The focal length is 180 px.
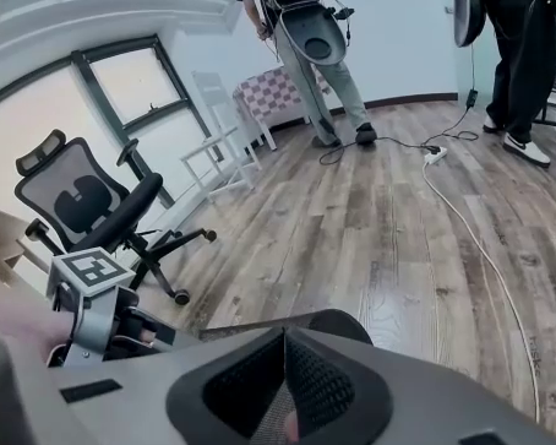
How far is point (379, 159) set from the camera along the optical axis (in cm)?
97.8

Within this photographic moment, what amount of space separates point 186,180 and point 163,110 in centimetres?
75.6

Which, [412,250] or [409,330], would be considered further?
[412,250]

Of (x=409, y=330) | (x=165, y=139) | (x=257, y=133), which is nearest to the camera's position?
(x=409, y=330)

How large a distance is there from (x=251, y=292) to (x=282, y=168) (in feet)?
3.467

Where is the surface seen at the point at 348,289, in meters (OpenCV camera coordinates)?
(0.204, 0.193, 0.489)

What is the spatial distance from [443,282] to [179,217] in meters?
1.661

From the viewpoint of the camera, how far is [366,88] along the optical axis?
188.3 centimetres

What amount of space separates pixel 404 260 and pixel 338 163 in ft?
2.658

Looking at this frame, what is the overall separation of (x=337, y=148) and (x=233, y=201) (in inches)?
34.16

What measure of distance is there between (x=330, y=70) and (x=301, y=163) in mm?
690

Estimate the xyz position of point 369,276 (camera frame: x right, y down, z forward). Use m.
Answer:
(0.269, 0.156, 0.492)

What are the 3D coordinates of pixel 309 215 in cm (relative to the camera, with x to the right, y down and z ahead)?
(14.2, -3.5, 83.7)

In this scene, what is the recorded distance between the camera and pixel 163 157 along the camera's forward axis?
159.8 cm

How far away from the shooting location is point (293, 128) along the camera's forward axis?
255.1cm

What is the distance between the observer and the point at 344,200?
814 mm

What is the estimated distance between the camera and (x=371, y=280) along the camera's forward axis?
1.575ft

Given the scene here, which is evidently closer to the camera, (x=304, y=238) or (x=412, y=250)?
(x=412, y=250)

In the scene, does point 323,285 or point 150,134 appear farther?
point 150,134

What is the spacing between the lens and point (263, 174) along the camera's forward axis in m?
1.480

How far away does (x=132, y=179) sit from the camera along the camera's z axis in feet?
4.405

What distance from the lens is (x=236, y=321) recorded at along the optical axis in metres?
0.553

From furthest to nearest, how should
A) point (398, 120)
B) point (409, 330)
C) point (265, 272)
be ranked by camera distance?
point (398, 120)
point (265, 272)
point (409, 330)
